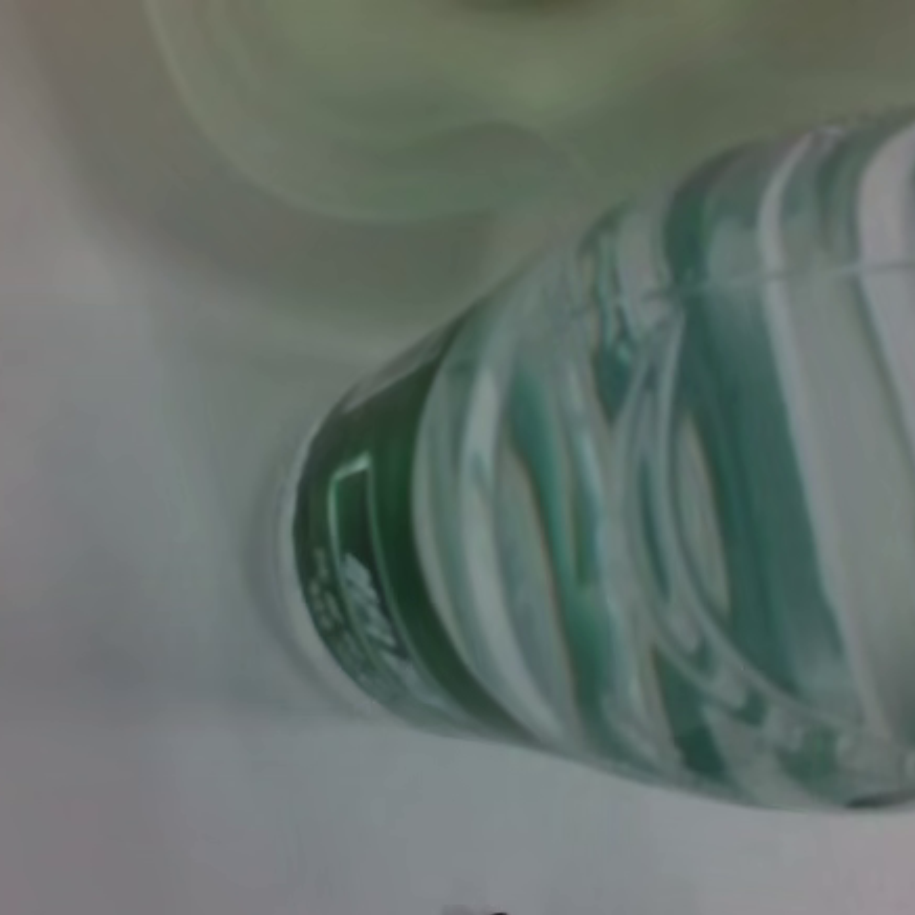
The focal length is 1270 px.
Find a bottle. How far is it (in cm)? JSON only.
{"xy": [706, 518], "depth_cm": 9.2}
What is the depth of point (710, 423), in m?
0.092
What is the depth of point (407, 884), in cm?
20.7
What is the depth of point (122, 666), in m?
0.198
